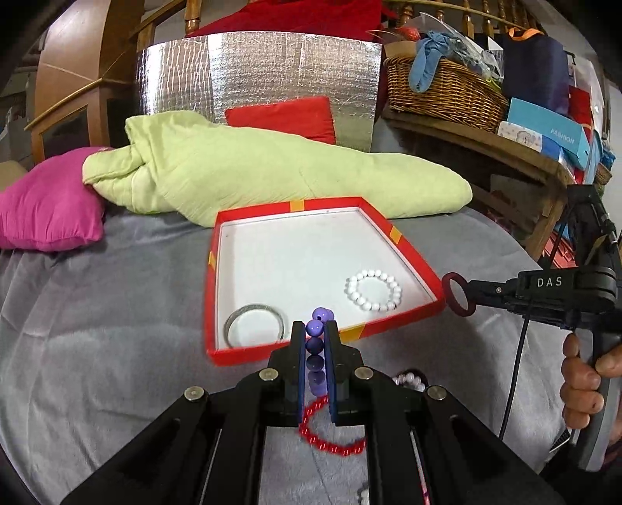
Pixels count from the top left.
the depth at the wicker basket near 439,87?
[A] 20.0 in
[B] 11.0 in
[A]
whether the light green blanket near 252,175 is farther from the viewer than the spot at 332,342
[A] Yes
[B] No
[A]
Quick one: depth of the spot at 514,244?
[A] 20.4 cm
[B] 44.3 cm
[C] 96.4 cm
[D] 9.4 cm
[B]
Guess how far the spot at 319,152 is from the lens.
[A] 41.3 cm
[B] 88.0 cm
[A]
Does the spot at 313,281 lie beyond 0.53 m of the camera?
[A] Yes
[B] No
[B]
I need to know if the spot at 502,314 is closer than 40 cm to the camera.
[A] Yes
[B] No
[A]
